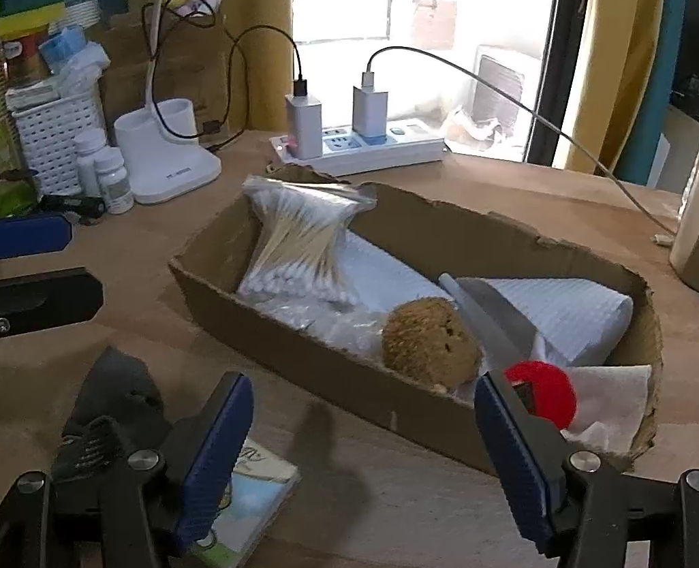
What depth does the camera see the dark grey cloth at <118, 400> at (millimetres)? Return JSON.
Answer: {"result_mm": 201}
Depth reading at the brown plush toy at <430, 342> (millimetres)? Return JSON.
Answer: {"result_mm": 197}
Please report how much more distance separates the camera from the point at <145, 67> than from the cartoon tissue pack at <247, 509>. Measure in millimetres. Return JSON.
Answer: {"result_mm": 235}
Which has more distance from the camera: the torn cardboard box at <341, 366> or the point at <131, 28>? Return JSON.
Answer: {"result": "point at <131, 28>"}
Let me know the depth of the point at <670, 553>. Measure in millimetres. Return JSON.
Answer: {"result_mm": 50}
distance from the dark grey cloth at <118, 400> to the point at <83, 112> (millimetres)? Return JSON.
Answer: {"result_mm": 320}
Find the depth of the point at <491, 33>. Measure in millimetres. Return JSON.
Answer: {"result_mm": 1437}
